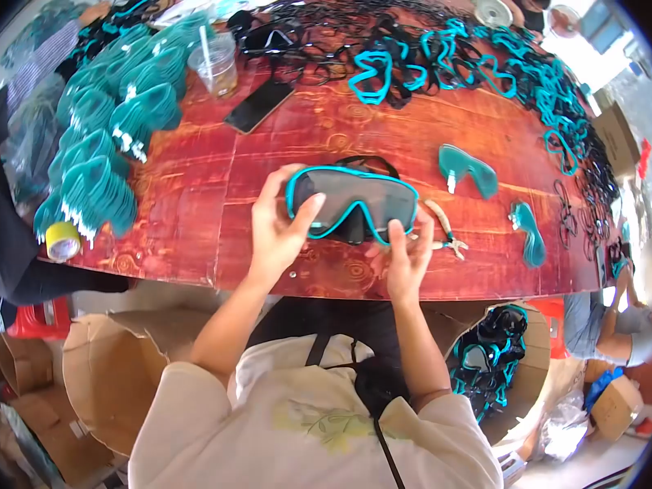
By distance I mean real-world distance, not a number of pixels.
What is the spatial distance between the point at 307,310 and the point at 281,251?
30.3 cm

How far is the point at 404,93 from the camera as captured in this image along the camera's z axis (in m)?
0.473

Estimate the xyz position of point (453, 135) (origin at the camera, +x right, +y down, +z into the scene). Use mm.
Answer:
(297, -254, 489)

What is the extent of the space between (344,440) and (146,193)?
0.530 m

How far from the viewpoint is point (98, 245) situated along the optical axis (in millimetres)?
371

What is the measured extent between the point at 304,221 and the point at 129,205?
36.5cm

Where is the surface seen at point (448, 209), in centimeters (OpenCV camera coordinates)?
(24.2, -6.9, 44.8)

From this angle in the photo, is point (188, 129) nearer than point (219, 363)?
No

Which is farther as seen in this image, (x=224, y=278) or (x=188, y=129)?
(x=188, y=129)

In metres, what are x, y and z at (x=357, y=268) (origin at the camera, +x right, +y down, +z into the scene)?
(0.052, 0.040, 0.416)

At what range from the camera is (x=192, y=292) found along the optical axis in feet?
3.279

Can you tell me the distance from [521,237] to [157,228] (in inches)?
30.69

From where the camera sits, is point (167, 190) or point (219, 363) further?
point (167, 190)

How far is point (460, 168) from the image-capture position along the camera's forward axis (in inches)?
17.65

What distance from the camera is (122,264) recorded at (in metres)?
0.374

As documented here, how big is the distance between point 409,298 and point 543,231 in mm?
479

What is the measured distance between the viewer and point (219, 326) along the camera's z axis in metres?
0.293

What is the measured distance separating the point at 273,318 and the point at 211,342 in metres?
0.231

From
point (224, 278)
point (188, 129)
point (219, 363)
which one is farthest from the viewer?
point (188, 129)

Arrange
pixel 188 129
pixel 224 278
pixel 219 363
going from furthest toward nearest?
pixel 188 129, pixel 224 278, pixel 219 363

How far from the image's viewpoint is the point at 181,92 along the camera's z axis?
41.0 centimetres

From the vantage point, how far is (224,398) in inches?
10.99

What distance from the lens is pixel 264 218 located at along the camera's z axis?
269 mm
